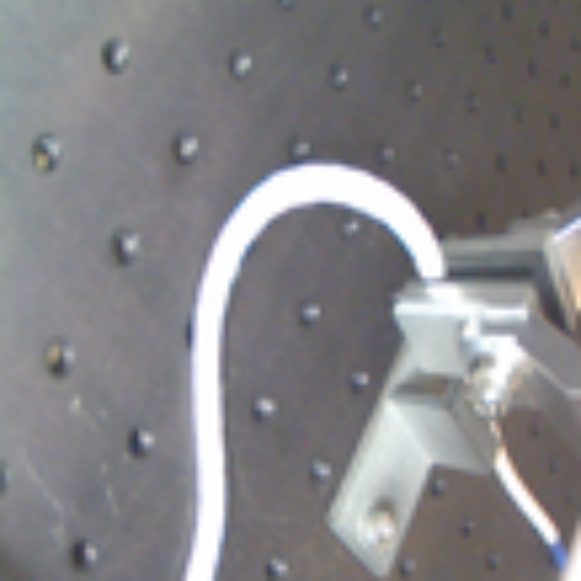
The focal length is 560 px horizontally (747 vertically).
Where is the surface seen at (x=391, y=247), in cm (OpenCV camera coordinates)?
(3.2, -1.0, 17.6)

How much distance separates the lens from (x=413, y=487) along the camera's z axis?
0.176m

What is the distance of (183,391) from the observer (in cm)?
13.4

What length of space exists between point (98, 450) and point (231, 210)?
0.056 metres

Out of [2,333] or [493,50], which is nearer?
[2,333]

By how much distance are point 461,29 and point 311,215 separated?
96 mm

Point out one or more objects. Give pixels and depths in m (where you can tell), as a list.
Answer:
- cable [210, 311]
- fixture [413, 471]: 0.177 m

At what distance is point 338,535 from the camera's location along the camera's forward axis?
16.1cm

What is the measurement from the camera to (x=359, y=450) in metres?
0.166

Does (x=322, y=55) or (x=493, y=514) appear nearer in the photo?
(x=322, y=55)

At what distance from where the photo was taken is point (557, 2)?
255 mm

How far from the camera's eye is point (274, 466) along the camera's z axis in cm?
14.9

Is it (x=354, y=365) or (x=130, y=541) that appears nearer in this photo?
(x=130, y=541)

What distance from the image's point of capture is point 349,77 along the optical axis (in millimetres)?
167

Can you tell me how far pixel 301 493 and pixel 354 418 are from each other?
0.025m

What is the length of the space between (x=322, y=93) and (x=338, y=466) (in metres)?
0.083

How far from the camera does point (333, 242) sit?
0.162 metres

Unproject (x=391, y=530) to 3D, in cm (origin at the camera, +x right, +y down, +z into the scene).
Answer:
(3.1, 5.5, 16.2)
